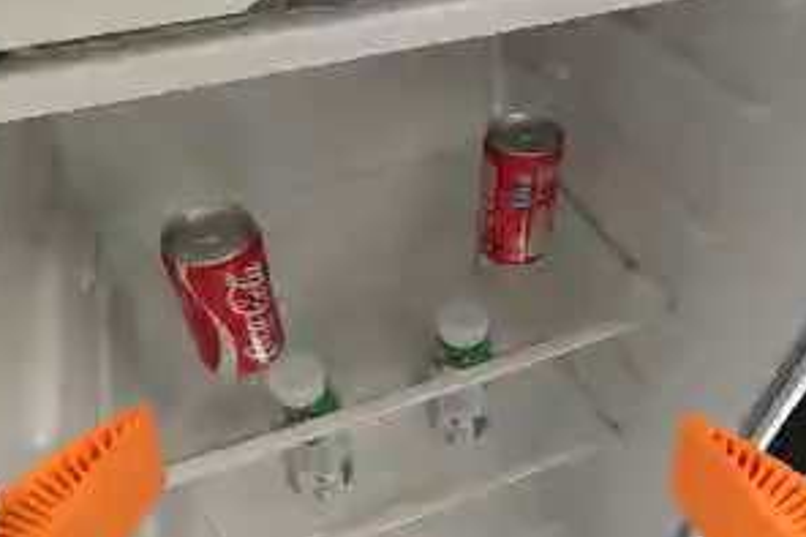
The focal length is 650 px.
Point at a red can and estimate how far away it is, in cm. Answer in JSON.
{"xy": [216, 254], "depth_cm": 37.0}
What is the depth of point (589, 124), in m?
0.505
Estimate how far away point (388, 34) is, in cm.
25.5
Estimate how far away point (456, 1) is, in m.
0.256
